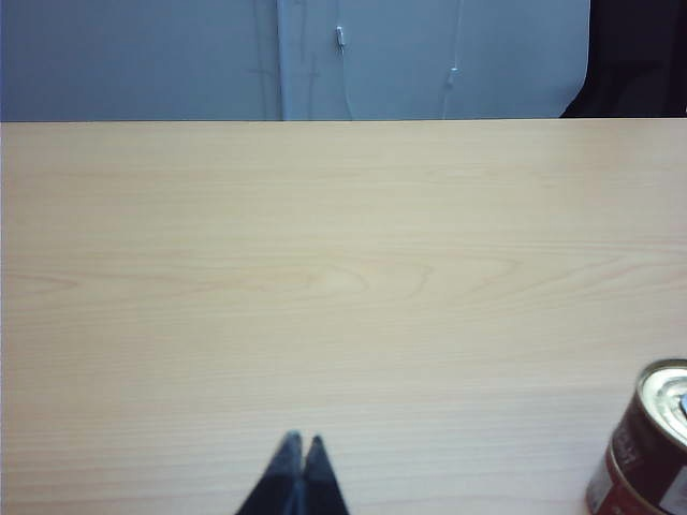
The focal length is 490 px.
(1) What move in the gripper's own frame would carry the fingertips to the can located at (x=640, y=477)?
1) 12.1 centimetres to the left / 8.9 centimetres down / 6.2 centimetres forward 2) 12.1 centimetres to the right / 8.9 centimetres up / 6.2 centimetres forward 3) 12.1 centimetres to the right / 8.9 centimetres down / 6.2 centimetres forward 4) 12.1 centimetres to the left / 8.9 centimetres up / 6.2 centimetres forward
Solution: 3) 12.1 centimetres to the right / 8.9 centimetres down / 6.2 centimetres forward
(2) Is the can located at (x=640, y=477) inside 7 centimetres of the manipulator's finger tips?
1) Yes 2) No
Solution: 2) No
